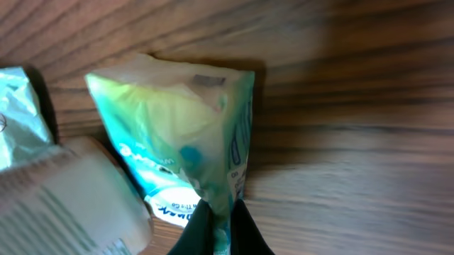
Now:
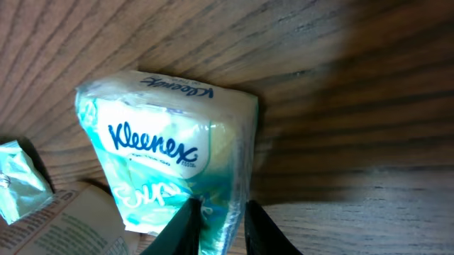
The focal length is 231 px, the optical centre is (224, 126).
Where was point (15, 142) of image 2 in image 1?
[20, 68]
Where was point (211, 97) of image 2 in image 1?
moved
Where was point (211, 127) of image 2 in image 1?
moved
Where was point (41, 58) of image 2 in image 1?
out of view
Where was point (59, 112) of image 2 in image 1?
[111, 28]
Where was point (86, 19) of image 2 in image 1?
out of view
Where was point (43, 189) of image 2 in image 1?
[47, 140]
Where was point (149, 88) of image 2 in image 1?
moved
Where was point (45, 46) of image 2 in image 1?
out of view
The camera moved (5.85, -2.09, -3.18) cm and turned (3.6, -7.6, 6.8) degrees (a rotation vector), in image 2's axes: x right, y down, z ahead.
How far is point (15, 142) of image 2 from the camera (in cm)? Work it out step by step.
In image 1: (20, 68)
Lens distortion: small
With the camera's turn undone = (20, 68) rotated by (-3.6, 7.6, -6.8) degrees = (67, 108)
Disparity in x = 67 - 15 = 52 px
Pixels from centre = 67 - 224 = -157 px
Depth = (focal length * move right - pixels from centre * move ahead) / disparity = (231 * 5.85 - (-157) * (-3.18)) / 52 = (1351.35 - 499.26) / 52 = 852.09 / 52 = 16.4 cm
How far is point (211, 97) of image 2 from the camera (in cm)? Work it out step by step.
In image 1: it moved, so can't triangulate
Depth by eye ~ 7.2 cm
